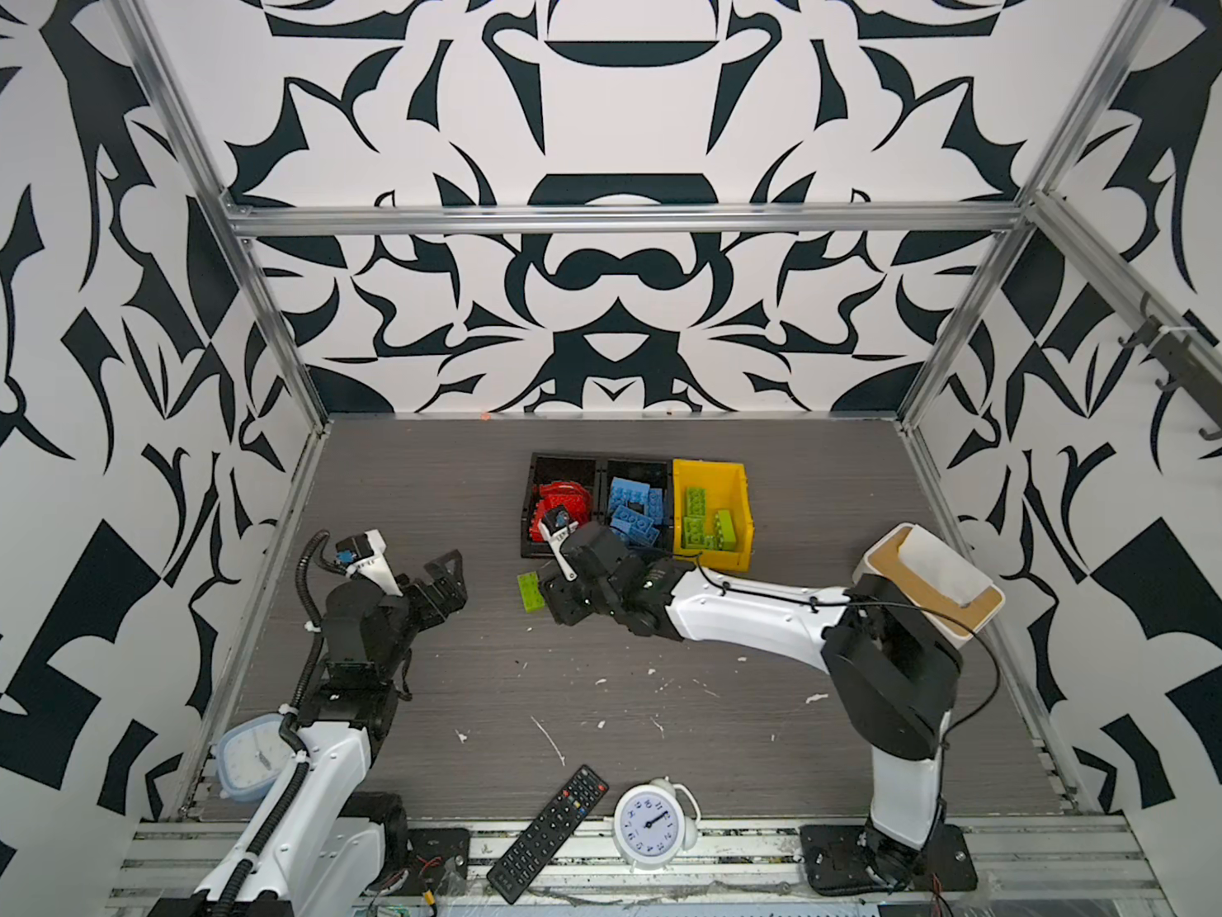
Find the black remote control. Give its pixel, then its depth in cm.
(530, 859), 74.0 cm
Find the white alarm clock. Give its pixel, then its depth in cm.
(654, 822), 75.8 cm
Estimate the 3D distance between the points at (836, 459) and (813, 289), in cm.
34.2
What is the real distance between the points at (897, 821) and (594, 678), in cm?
41.2
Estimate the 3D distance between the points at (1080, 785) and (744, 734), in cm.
46.8
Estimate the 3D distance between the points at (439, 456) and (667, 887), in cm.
82.6
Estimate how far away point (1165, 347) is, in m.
0.700
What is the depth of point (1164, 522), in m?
0.735
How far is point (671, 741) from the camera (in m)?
0.854
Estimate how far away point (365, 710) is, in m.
0.605
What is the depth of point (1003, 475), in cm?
101.6
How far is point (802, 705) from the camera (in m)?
0.884
